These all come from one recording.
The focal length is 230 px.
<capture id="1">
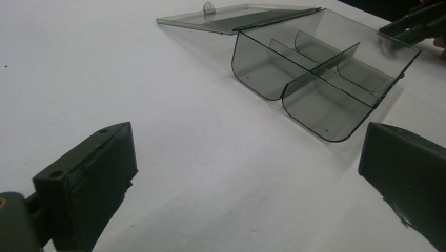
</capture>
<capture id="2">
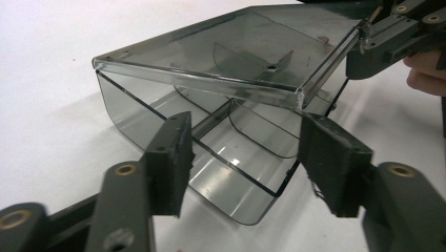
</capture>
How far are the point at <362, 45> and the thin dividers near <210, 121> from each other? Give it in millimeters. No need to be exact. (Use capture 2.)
about 112 millimeters
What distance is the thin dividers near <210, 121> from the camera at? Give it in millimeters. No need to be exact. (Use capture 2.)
about 181 millimeters
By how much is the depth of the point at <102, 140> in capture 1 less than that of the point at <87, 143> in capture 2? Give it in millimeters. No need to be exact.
79 millimeters
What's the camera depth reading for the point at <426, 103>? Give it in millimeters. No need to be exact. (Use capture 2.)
about 261 millimeters
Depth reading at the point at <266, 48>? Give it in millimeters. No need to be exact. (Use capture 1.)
about 184 millimeters
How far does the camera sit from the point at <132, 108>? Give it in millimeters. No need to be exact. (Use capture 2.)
about 129 millimeters
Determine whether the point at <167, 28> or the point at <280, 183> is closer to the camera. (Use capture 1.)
the point at <280, 183>
